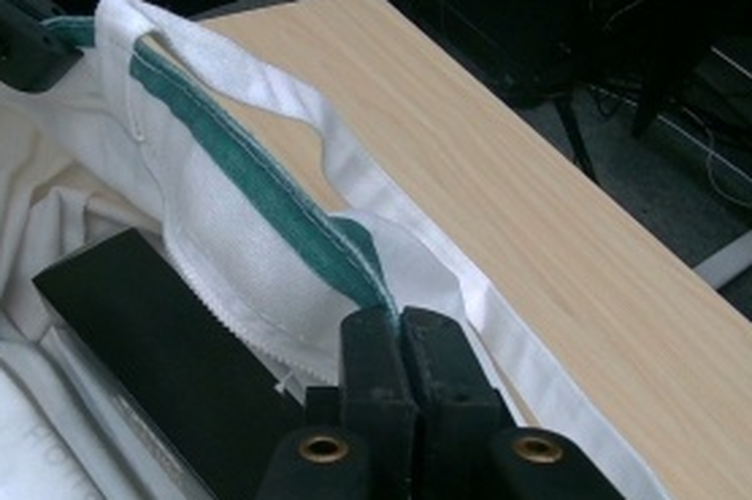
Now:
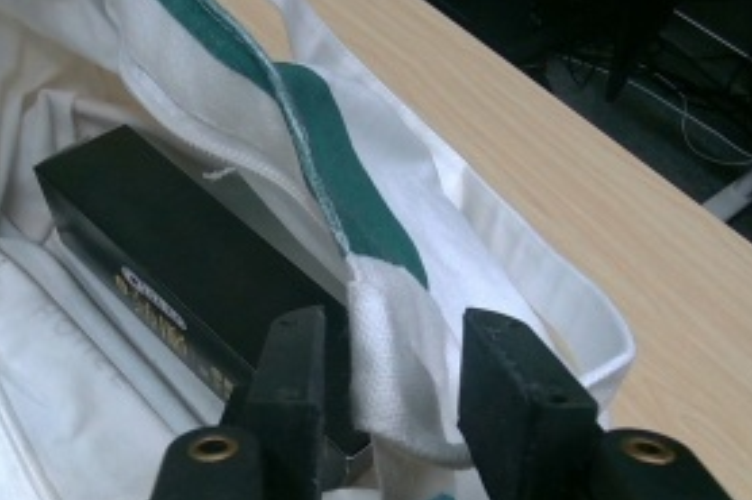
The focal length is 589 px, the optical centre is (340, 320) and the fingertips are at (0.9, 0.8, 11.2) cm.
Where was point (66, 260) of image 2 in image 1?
[63, 363]
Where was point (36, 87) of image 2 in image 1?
[48, 179]
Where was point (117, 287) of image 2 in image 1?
[116, 407]
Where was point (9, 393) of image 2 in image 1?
out of view
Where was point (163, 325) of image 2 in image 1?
[161, 457]
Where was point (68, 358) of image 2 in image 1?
[57, 491]
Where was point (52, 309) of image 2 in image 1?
[44, 432]
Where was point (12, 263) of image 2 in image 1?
[5, 374]
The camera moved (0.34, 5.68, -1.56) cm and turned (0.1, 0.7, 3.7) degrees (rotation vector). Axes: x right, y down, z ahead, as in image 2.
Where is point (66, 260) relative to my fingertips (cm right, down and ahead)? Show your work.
Same point in image 1: (63, 363)
Lens distortion: small
Corrected for the turn = (63, 363) rotated by (-0.1, -0.7, -3.7) degrees = (58, 382)
Disparity in y = 382 - 260 = 122 px
Pixels from centre = 382 - 320 = 62 px
Depth = (focal length * move down - pixels from centre * move ahead) / disparity = (589 * 5.68 - 62 * (-1.56)) / 122 = (3345.52 - (-96.72)) / 122 = 3442.24 / 122 = 28.2 cm
Right of the camera = (x - centre x) * depth / focal length = (66 - 340) * 28.2 / 589 = -13.1 cm
Down from the camera = (y - centre y) * depth / focal length = (260 - 320) * 28.2 / 589 = -2.9 cm
Offset = (right, down, depth) - fingertips = (-13.1, -2.9, 28.2) - (0.9, 0.8, 11.2) = (-14.0, -3.7, 17.0) cm
Between the fingers? no
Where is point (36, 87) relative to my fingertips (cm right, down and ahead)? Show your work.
Same point in image 1: (48, 179)
Lens distortion: small
Corrected for the turn = (48, 179) rotated by (-0.1, -0.7, -3.7) degrees = (31, 199)
Disparity in y = 199 - 87 = 112 px
Pixels from centre = 199 - 320 = -121 px
Depth = (focal length * move down - pixels from centre * move ahead) / disparity = (589 * 5.68 - (-121) * (-1.56)) / 112 = (3345.52 - 188.76) / 112 = 3156.76 / 112 = 28.2 cm
Right of the camera ~ -14.7 cm
Down from the camera ~ -11.3 cm
Offset = (right, down, depth) - fingertips = (-14.7, -11.3, 28.2) - (0.9, 0.8, 11.2) = (-15.6, -12.1, 17.0) cm
Between the fingers? no
